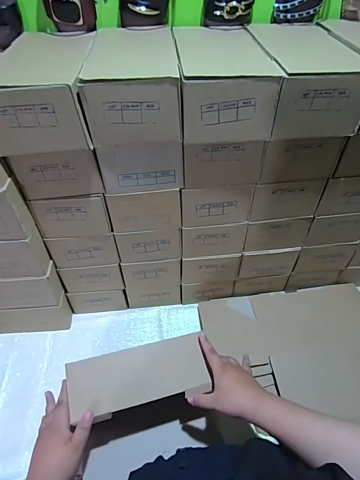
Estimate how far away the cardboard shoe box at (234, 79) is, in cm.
53.4
